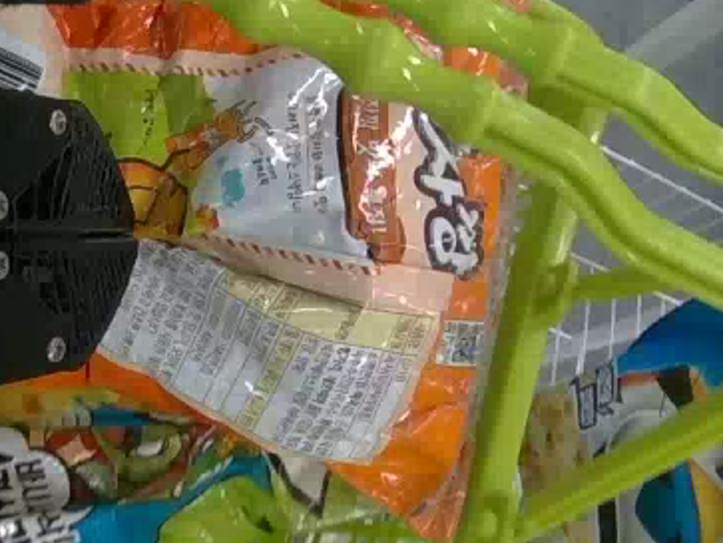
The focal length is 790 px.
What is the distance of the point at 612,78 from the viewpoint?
14.7 cm

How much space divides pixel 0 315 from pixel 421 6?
92 millimetres

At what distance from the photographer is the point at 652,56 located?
40.2 cm

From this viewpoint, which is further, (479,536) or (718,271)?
(479,536)

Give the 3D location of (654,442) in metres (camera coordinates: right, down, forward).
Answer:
(0.073, 0.043, 0.193)

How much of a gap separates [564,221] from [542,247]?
0.046 ft

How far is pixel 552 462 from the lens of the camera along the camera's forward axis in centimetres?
49.2

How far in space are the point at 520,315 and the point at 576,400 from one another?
0.22 metres

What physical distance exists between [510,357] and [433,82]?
17.2 centimetres

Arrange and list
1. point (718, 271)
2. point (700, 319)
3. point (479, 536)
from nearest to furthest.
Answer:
point (718, 271) → point (479, 536) → point (700, 319)

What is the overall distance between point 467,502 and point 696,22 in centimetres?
26.2

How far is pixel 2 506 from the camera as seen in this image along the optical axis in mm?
292

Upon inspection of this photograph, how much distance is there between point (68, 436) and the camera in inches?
12.00

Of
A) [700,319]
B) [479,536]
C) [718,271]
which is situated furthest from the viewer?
[700,319]

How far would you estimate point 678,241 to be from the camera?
14.4 centimetres

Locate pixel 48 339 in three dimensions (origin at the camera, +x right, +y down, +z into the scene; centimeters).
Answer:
(-6.0, 1.3, 15.4)

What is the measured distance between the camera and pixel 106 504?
0.30 meters

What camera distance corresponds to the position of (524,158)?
0.451 ft

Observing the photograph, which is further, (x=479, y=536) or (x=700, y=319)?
(x=700, y=319)

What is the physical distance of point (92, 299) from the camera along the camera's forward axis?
0.544 feet

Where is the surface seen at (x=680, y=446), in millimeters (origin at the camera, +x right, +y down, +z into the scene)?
(76, 42, 186)

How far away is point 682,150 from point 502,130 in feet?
0.14
